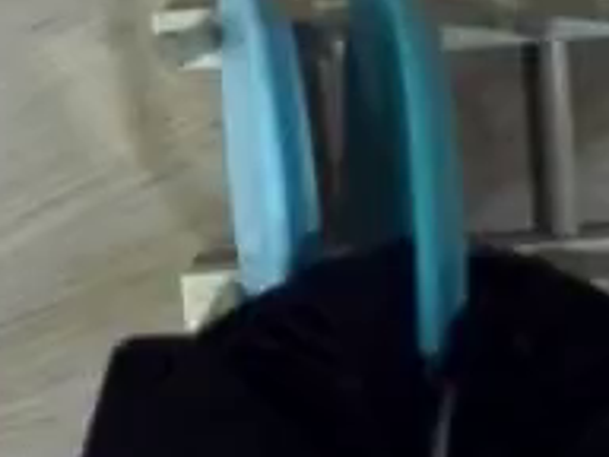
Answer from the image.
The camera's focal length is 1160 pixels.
Give me the direct distance from the dish rack at [553, 144] to point [58, 207].
[1] 2.3 cm
[2] 13.3 cm
[3] 7.4 cm
[4] 4.1 cm
2
What is the distance between the camera and point [160, 61]?
[1] 3.4 cm
[2] 14.9 cm
[3] 31.1 cm
[4] 7.1 cm
3
Give the 3D distance separating point [537, 220] and point [122, 166].
[1] 11.2 cm
[2] 44.2 cm
[3] 5.7 cm
[4] 22.3 cm
1
Could you tell me how far apart point [14, 363] and point [93, 185] really are?
[1] 5.4 cm
[2] 1.5 cm
[3] 2.8 cm
[4] 0.8 cm
1
What's the distance from my viewpoint to point [537, 220]?
[1] 3.6 cm
[2] 30.9 cm
[3] 7.4 cm
[4] 15.1 cm
2
What's the camera's distance to point [93, 185]?
[1] 111.0 cm
[2] 31.8 cm
[3] 48.2 cm
[4] 73.1 cm
2
